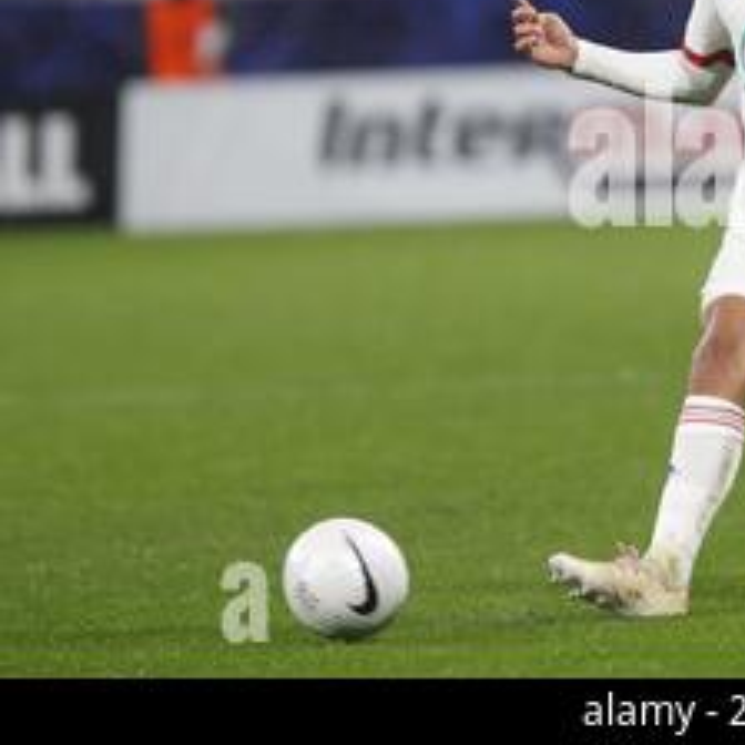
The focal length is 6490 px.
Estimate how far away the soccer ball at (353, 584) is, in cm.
1553.9
